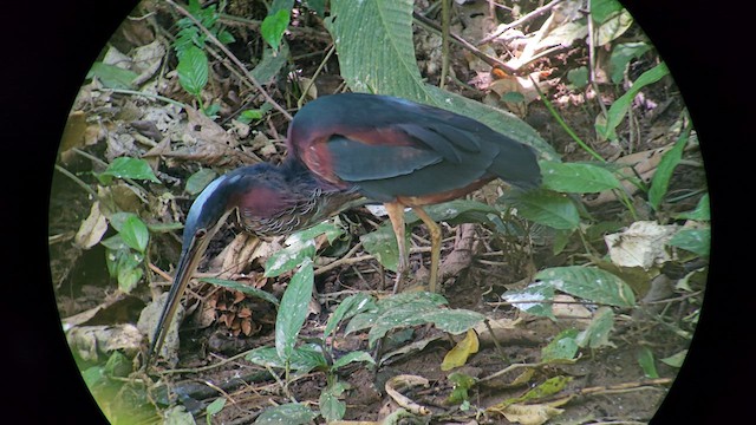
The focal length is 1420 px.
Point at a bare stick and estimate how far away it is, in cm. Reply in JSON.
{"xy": [464, 44], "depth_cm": 134.1}
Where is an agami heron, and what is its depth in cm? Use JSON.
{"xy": [353, 175], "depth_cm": 131.9}
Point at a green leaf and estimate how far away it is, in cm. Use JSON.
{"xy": [293, 309], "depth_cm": 132.3}
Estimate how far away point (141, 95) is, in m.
1.364
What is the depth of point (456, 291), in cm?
133.2
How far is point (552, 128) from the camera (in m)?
1.327
